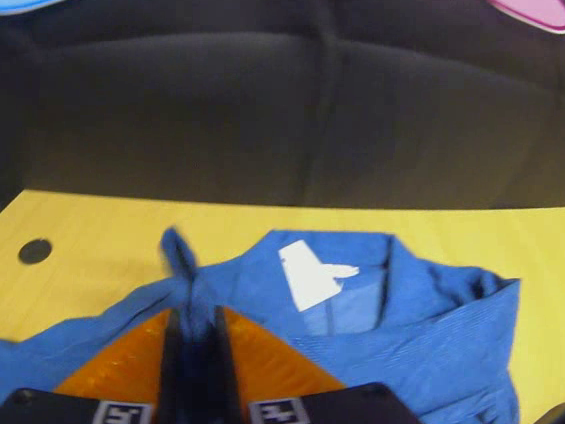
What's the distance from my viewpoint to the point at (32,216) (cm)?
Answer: 40.4 centimeters
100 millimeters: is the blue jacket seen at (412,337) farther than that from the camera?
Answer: Yep
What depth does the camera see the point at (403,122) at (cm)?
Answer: 35.6 centimeters
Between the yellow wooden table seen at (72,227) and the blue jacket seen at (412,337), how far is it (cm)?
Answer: 46.2 centimeters
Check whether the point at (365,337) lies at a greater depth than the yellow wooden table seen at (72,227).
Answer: Nope
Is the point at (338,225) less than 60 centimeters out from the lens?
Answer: Yep
